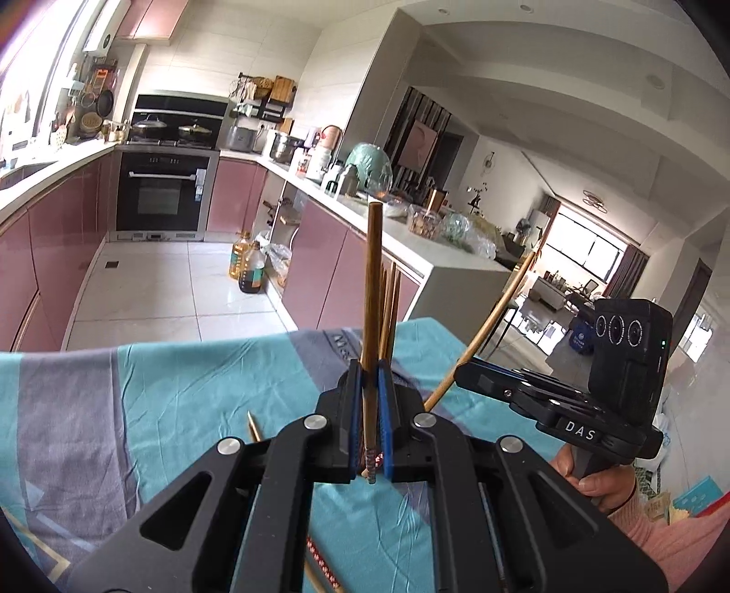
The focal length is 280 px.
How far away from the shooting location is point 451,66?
2100 millimetres

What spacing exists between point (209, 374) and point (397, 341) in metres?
0.334

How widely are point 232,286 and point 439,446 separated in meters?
1.927

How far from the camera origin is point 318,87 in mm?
1901

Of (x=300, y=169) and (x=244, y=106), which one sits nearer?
(x=300, y=169)

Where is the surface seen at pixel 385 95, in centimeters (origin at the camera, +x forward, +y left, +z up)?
(159.9, -12.7, 139.0)

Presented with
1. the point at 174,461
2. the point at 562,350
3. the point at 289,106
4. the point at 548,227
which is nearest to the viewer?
the point at 174,461

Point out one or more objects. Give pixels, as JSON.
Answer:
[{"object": "brown chopstick", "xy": [373, 282]}]

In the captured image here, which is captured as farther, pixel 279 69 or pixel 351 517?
pixel 279 69

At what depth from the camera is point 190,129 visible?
1.623 meters

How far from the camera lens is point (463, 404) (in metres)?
0.414

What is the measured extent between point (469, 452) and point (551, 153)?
466.1cm

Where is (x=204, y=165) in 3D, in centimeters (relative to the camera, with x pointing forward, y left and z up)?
(174.7, 126.1, 100.3)

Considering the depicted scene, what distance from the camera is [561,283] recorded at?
13.825ft

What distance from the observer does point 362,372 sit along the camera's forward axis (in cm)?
11.3

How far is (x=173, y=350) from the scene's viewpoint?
0.292 metres

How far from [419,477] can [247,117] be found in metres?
2.917

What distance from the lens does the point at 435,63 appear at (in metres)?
2.211
